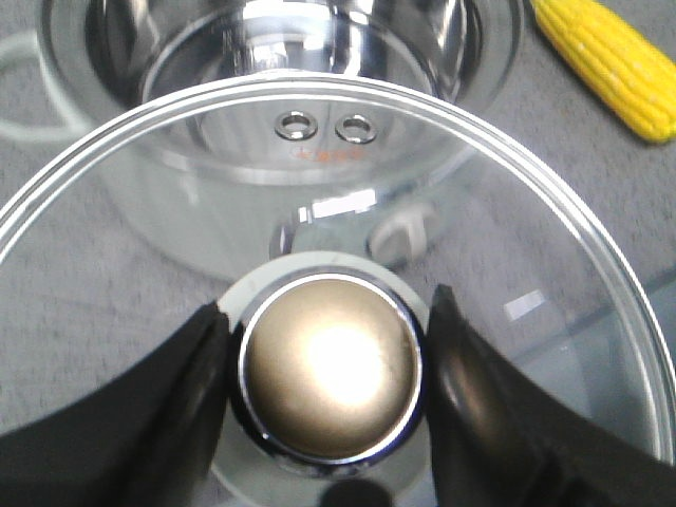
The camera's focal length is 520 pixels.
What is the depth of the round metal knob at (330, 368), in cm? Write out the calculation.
Actual size ≈ 3.8 cm
Edges: (330, 274), (330, 463)
Apparent size = 463 - 274 = 189 px
Distance from the camera = focal length × actual size / apparent size = 520 × 3.8 / 189 = 10.5 cm
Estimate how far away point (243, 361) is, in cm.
10.7
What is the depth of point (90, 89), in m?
0.23
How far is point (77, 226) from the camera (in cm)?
34.3
